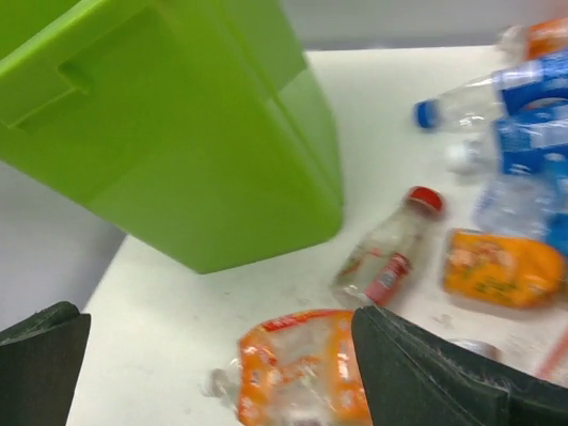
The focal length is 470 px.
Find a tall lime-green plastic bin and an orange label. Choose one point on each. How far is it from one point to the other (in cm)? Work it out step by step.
Tall lime-green plastic bin: at (146, 100), depth: about 35.5 cm
Orange label: at (502, 269), depth: about 39.4 cm
Gap across the image: about 32.5 cm
Depth gap = 39.4 - 35.5 = 3.9 cm
Straight-line distance = sqrt(gap across the image^2 + depth gap^2) = sqrt(32.5^2 + 3.9^2) = 32.7 cm
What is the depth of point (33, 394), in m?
0.109
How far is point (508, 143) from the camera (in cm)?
43.7
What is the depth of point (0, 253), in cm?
68.4
